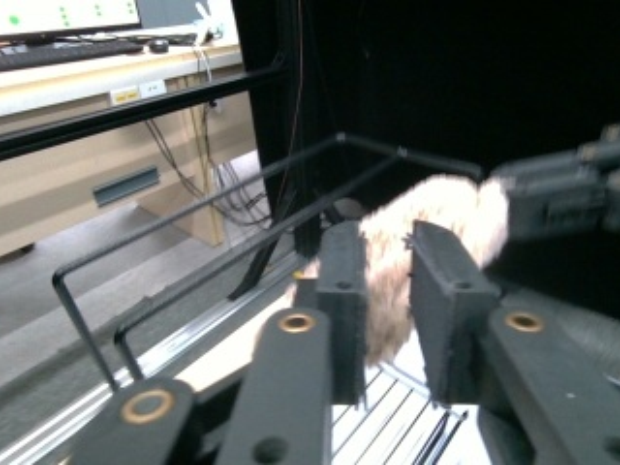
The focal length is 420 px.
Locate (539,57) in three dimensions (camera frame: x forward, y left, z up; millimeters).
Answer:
(989, -568, 434)

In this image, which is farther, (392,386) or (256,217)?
(256,217)

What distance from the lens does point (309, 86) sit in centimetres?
130.0

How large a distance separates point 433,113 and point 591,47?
453 mm

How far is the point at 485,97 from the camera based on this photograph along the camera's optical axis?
1.132 metres

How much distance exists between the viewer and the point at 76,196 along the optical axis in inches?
50.26

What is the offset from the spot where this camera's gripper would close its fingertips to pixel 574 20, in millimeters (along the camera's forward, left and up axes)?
(791, -583, 490)

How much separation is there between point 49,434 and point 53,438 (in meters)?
0.021

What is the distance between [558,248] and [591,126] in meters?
0.407

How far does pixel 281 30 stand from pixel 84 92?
56.7 centimetres

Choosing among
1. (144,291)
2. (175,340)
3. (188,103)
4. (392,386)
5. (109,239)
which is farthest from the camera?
(109,239)

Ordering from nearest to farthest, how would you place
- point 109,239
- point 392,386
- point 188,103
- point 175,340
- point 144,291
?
1. point 392,386
2. point 188,103
3. point 175,340
4. point 144,291
5. point 109,239

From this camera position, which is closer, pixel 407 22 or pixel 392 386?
pixel 392 386

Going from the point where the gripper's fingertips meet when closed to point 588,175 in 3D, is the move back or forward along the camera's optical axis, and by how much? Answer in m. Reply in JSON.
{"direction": "forward", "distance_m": 0.052}

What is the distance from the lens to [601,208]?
0.531ft

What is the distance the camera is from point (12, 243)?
1.196m

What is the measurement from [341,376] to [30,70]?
4.617 feet

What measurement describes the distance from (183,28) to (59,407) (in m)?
1.413

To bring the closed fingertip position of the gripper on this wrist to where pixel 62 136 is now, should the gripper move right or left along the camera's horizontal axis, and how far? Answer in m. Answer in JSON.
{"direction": "left", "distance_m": 0.512}

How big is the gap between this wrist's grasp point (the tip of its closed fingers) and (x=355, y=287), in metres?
0.037

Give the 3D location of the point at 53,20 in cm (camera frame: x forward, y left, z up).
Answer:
(134.7, 78.8, 65.5)

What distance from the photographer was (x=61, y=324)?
1.399 metres

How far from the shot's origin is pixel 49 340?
1.349 metres

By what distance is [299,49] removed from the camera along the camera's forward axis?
4.019 ft

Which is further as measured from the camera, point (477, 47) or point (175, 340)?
point (175, 340)

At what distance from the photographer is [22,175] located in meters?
1.159

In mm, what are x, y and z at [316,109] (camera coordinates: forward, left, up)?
(1357, -25, 398)
